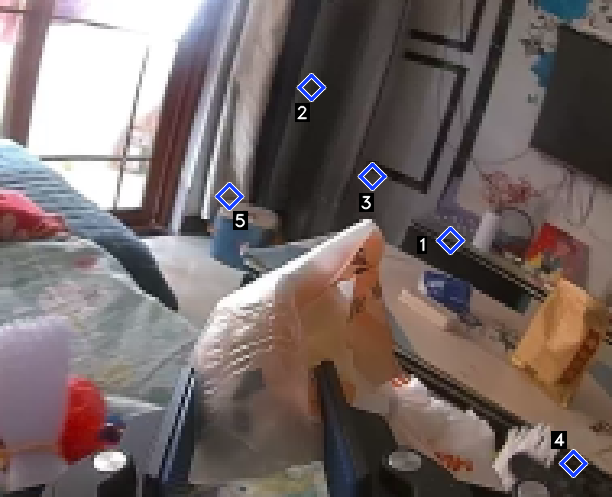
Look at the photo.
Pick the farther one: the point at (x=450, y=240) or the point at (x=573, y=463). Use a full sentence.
Given the point at (x=450, y=240) and the point at (x=573, y=463), the farther one from the lens is the point at (x=450, y=240).

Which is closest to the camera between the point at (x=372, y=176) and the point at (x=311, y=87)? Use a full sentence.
Comparing how far the point at (x=372, y=176) and the point at (x=311, y=87) are from the camera, the nearer is the point at (x=311, y=87).

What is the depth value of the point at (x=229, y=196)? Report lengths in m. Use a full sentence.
The distance from the camera to the point at (x=229, y=196) is 2.14 metres.

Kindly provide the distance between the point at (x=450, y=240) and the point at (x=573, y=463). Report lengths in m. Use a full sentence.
distance from the point at (x=450, y=240) to the point at (x=573, y=463) is roughly 1.47 metres

